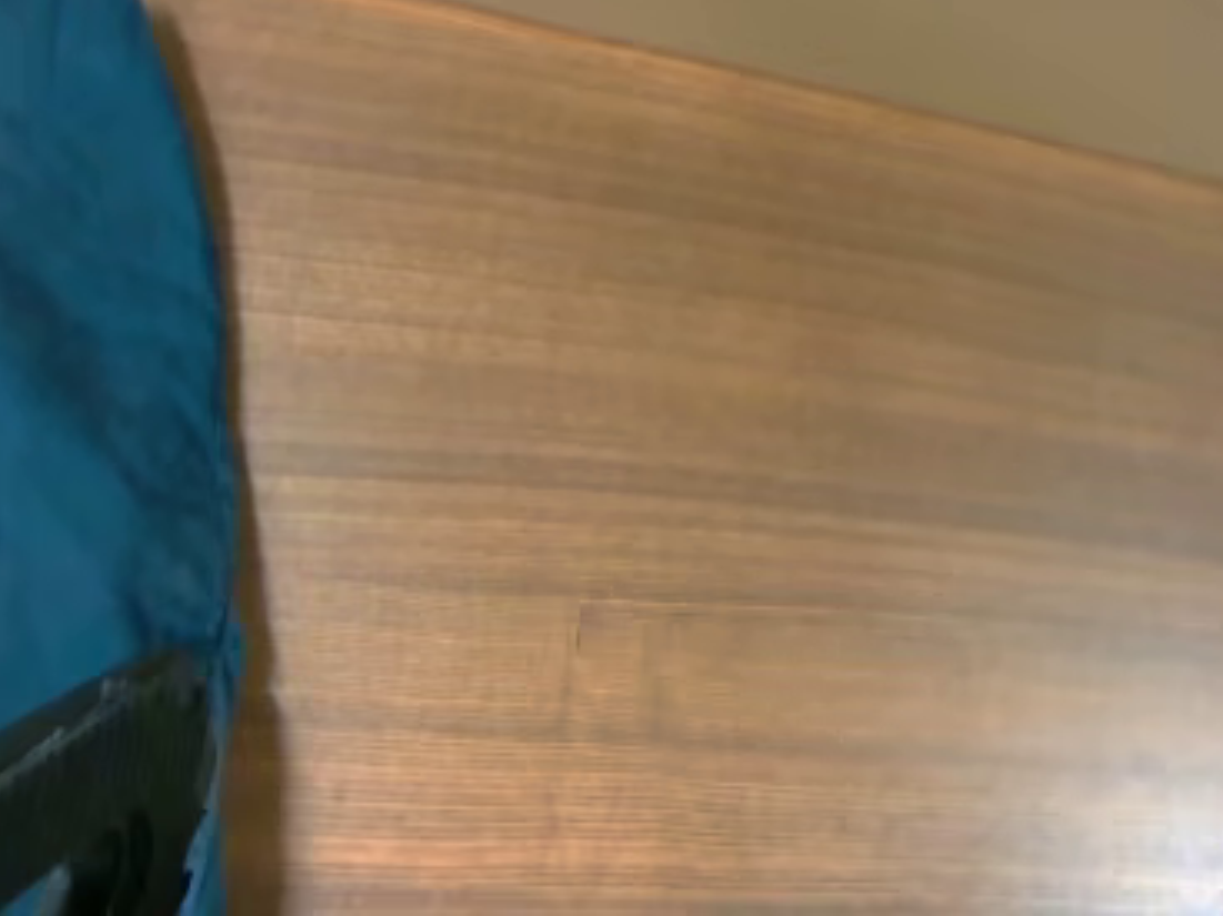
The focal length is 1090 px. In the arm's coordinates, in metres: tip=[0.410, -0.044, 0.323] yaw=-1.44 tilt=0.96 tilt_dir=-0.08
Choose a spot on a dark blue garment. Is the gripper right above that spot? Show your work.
Dark blue garment: at (24, 234)
Spot straight below the gripper: (463, 824)
Offset right in the picture ≈ -0.179 m
Offset up in the picture ≈ 0.186 m
Picture right, in the arm's axes = (cos(yaw), sin(yaw)) = (cos(-1.44), sin(-1.44)) = (0.130, -0.991)
Picture up, in the arm's axes = (-sin(yaw), cos(yaw)) = (0.991, 0.130)
Move = offset right × picture right + offset up × picture up = -0.179 × (0.130, -0.991) + 0.186 × (0.991, 0.130) = (0.161, 0.202) m
New position = tip + move = (0.410, -0.044) + (0.161, 0.202) = (0.571, 0.158) m
Distance to move = √(0.161² + 0.202²) = 0.258 m
Lined up (within 0.02 m)? 0.258 ≥ 0.02, so no
